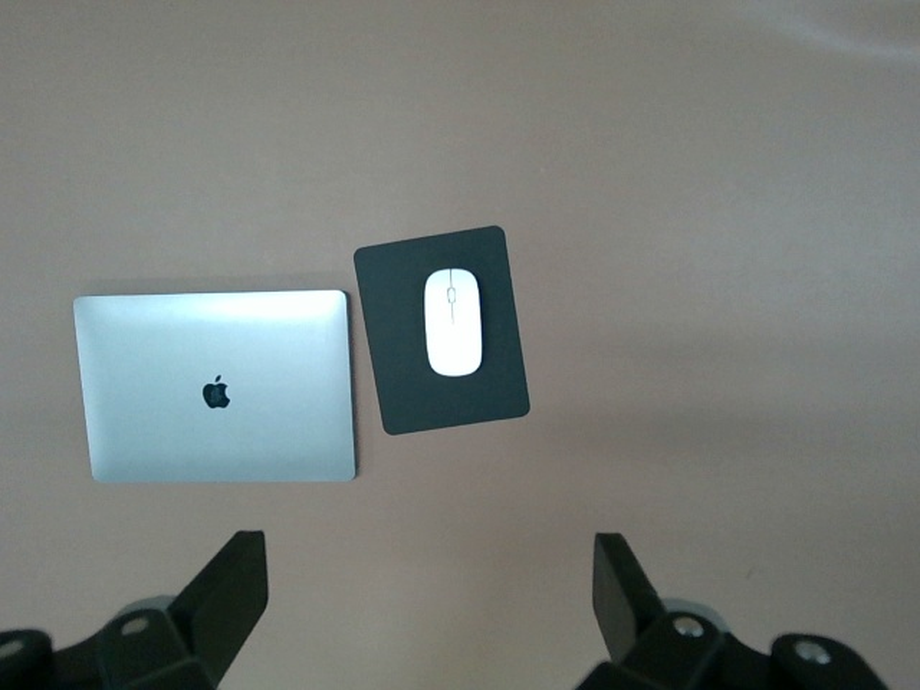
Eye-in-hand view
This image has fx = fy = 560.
Prompt: How wide is the mouse near (452,288) from the gripper's point of view?
A. 25 centimeters
B. 3 centimeters
C. 12 centimeters
D. 6 centimeters
Response: D

Prompt: Please tell me how long the mouse near (452,288) is.
A. 19 centimeters
B. 7 centimeters
C. 11 centimeters
Response: C

Prompt: Hey, how wide's the silver laptop near (224,387)?
A. 41 centimeters
B. 80 centimeters
C. 21 centimeters
Response: C

